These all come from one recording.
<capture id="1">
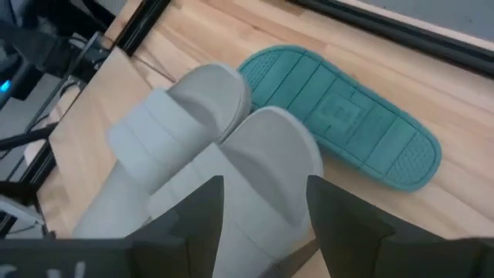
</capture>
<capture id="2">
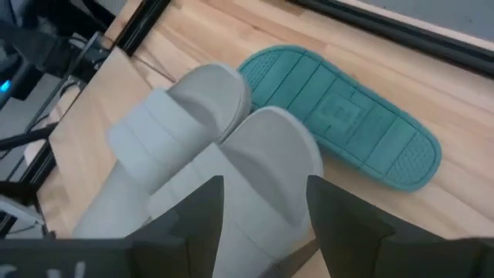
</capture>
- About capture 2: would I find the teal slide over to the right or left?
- right
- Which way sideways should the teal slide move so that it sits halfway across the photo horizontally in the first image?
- left
